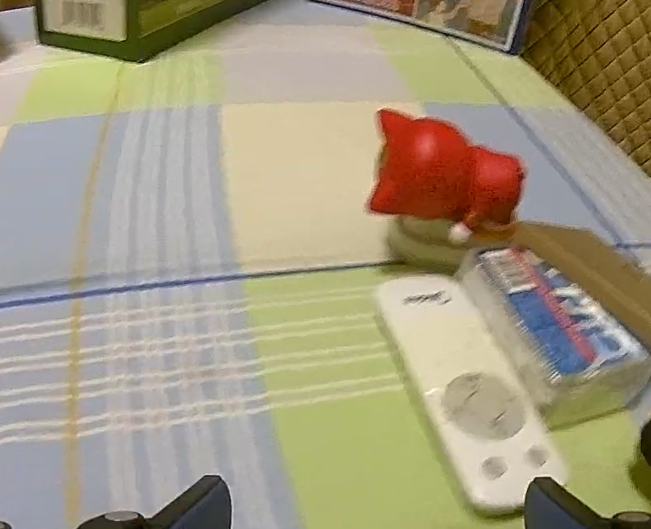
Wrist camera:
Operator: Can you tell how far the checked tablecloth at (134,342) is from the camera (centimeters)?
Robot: 24.4 cm
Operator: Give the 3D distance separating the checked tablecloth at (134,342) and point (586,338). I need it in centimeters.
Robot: 18.3 cm
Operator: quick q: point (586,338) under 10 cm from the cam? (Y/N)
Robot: N
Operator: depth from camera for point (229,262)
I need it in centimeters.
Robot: 28.6 cm
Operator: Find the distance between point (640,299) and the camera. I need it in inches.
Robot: 10.2 in
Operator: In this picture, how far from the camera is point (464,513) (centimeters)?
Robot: 19.7 cm
